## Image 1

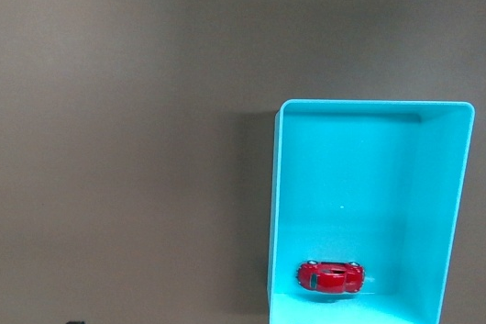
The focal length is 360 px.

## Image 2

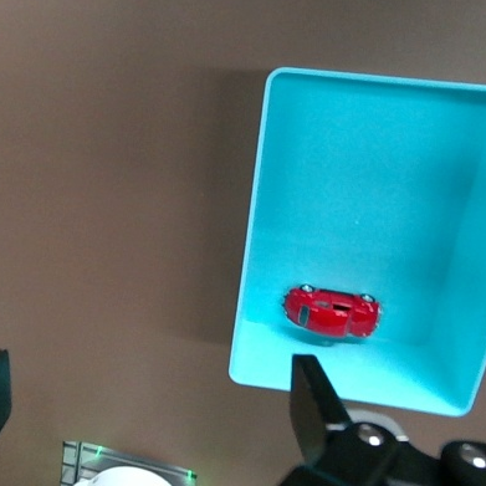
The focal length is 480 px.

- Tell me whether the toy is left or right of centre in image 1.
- Right.
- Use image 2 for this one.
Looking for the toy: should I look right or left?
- Right.
